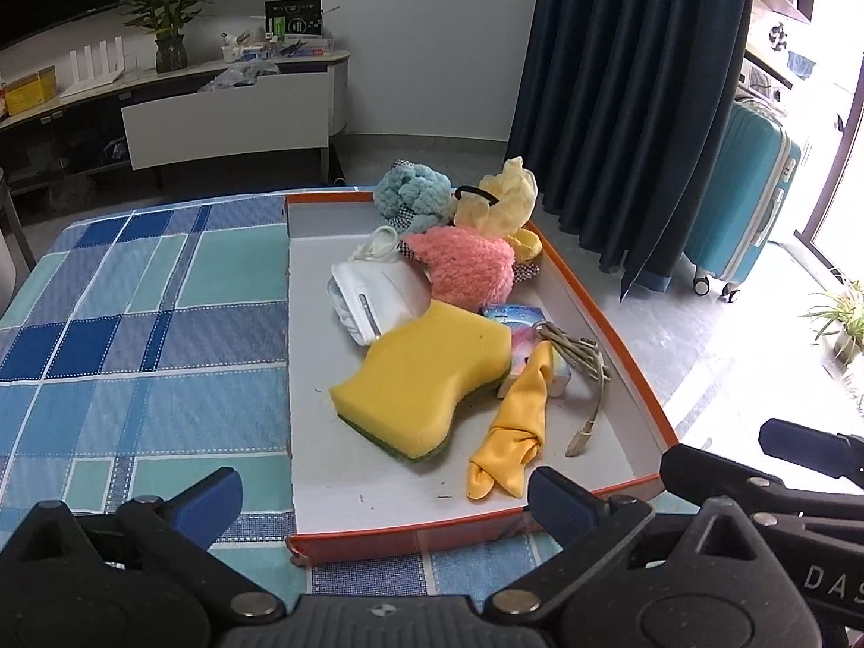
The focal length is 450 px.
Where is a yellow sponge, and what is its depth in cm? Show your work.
Pixel: (416, 373)
Endpoints: (383, 336), (458, 402)
Size in the image = √((458 - 383)² + (402 - 336)²) = 100 px
Real size ≈ 5.7 cm
Distance from the camera = focal length · real size / size in the image = 450 · 5.7 / 100 = 25.6 cm
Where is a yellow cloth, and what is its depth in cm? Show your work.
Pixel: (512, 443)
Endpoints: (496, 414), (544, 434)
Size in the image = √((544 - 496)² + (434 - 414)²) = 52 px
Real size ≈ 2.8 cm
Distance from the camera = focal length · real size / size in the image = 450 · 2.8 / 52 = 24.2 cm
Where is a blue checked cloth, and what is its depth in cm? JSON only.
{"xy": [132, 370], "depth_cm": 27.4}
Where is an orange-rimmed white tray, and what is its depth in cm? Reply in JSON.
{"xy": [363, 502], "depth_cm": 22.1}
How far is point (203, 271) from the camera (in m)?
0.353
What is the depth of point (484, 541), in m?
0.207
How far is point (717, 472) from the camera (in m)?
0.121
